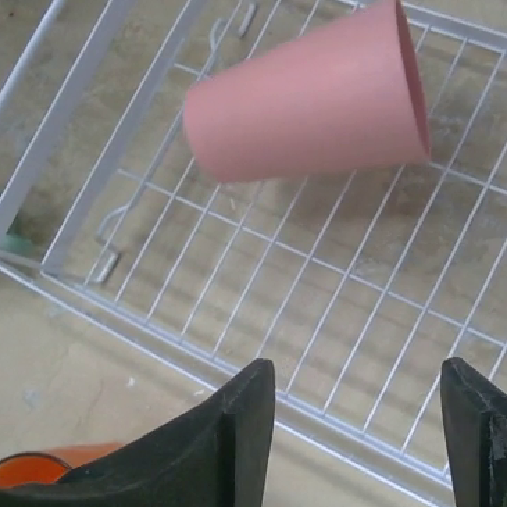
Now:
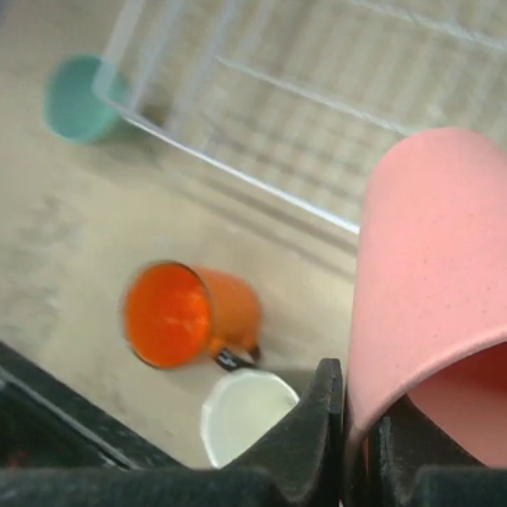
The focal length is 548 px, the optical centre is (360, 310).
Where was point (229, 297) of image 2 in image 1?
hidden
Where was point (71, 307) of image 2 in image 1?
out of view
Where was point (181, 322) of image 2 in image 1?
out of view
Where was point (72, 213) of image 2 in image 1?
out of view
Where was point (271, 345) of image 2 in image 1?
out of view
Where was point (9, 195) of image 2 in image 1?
out of view
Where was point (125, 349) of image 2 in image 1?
out of view
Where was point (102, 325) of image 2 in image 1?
out of view
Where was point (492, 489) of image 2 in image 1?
on the gripper
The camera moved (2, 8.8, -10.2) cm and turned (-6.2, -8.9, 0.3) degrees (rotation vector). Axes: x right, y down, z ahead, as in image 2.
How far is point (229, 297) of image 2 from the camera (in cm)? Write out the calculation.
In image 1: hidden, so can't triangulate
Estimated depth: about 45.7 cm
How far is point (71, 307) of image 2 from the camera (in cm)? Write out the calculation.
In image 1: out of view, so can't triangulate
Estimated depth: about 58.1 cm
